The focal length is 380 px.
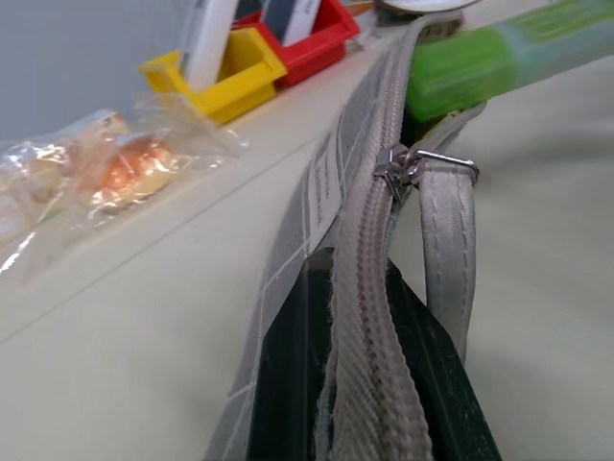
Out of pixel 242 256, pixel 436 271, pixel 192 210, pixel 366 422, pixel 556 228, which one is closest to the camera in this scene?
pixel 366 422

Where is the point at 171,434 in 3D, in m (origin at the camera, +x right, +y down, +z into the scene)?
(-0.051, 0.077, 0.142)

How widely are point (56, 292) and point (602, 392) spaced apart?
303 millimetres

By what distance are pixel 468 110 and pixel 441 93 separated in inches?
0.51

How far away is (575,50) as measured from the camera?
4.86 inches

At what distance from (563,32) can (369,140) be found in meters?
0.089

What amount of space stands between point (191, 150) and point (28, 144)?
159 millimetres

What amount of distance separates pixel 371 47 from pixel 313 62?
0.093 m

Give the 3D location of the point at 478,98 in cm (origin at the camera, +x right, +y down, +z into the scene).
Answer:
(5.7, -4.5, 12.5)

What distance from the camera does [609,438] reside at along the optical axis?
9.9 cm

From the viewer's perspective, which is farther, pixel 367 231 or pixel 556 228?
pixel 556 228

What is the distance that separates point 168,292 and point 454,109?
177mm

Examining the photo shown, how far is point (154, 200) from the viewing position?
32.8 cm

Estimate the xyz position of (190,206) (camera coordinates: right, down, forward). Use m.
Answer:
(-0.092, -0.020, 0.300)

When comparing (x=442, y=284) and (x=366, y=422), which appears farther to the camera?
(x=442, y=284)

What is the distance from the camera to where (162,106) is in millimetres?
375

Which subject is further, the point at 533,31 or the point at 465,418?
the point at 533,31

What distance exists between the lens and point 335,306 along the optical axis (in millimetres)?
66

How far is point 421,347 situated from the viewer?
2.44 inches

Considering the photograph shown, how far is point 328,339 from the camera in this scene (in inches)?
2.51

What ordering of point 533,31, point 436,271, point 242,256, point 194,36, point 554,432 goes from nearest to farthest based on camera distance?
1. point 436,271
2. point 554,432
3. point 533,31
4. point 242,256
5. point 194,36

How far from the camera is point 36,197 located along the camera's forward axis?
1.168ft

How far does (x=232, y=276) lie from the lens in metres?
0.211
